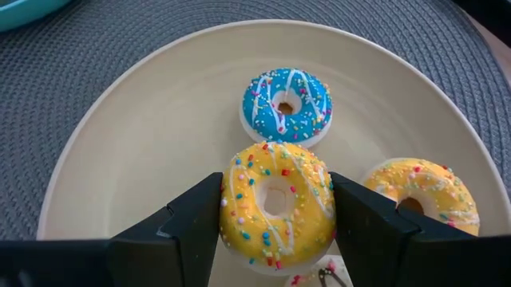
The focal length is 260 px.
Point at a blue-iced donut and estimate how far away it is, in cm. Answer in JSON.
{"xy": [288, 86], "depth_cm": 14.4}
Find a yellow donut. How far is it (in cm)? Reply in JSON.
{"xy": [405, 178], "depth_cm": 12.0}
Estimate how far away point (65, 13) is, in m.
0.202
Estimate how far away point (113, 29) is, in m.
0.194
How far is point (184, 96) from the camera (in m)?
0.156
